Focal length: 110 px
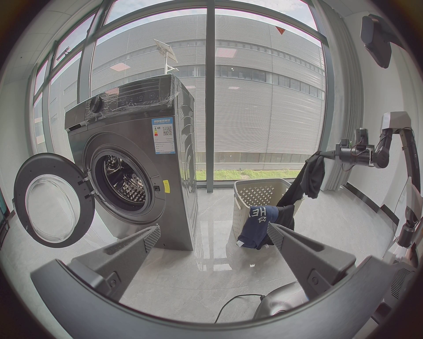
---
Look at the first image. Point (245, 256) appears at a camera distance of 55.1 cm.
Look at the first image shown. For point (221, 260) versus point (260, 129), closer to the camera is point (221, 260).
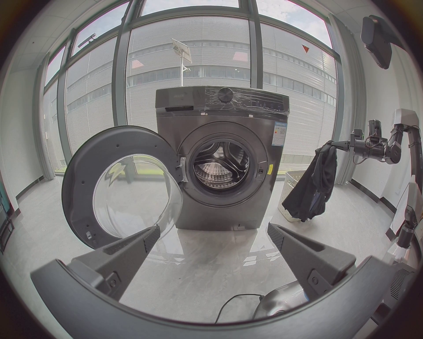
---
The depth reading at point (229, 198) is 60.8 cm.
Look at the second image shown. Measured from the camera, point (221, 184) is 72.2 cm away.
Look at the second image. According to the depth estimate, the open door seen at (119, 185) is 25.8 cm from the camera.
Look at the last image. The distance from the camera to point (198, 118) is 44.1 cm.
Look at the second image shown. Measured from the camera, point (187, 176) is 55.6 cm away.
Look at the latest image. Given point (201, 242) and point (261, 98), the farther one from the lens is point (201, 242).
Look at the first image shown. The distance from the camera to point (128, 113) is 27.8 cm.
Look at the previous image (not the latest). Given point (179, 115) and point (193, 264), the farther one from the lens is point (193, 264).
